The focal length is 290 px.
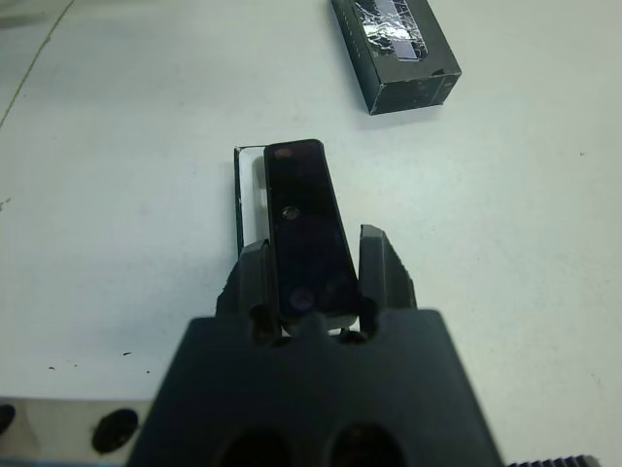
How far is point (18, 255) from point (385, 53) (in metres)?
0.24

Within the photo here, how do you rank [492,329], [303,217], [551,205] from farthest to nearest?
[551,205]
[492,329]
[303,217]

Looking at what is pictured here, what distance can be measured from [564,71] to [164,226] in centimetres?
31.4

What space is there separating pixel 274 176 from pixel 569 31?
30.5 centimetres

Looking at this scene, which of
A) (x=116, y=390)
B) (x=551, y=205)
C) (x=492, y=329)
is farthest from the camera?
(x=551, y=205)

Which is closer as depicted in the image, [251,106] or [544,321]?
[544,321]

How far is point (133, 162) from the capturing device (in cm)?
17.0

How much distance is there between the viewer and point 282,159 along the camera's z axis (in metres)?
0.13

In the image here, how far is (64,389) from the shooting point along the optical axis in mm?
136

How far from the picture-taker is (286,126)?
18.5 cm

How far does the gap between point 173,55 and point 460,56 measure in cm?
20.6

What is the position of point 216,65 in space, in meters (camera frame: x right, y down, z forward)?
(-0.071, -0.124, 0.194)

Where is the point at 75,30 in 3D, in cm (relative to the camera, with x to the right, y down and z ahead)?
(-17.3, -15.4, 19.4)

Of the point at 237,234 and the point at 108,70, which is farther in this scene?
the point at 108,70

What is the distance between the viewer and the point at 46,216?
0.16 meters

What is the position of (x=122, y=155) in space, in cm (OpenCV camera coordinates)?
(-11.8, -5.6, 17.1)

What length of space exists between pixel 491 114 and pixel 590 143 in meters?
0.08

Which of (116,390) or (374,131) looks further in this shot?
(374,131)

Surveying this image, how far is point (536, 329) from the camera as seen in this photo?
0.16m

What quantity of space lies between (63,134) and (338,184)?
0.17 m

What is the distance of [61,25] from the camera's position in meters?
0.19

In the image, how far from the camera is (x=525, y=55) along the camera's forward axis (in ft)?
0.73

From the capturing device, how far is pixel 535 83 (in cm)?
21.5
